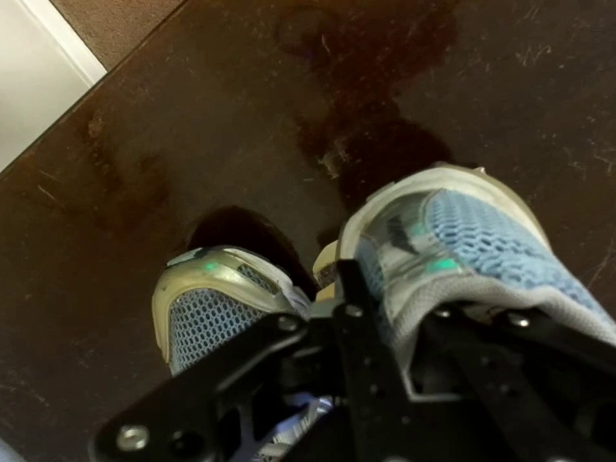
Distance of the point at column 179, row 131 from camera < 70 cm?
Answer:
Yep.
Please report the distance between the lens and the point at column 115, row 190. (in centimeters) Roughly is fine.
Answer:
30 cm.
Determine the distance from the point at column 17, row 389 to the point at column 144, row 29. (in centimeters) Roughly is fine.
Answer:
86 cm.
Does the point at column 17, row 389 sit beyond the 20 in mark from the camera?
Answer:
Nope.
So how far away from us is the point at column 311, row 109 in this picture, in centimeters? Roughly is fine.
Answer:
27 cm.
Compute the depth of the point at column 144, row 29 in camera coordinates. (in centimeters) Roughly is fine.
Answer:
100 cm.
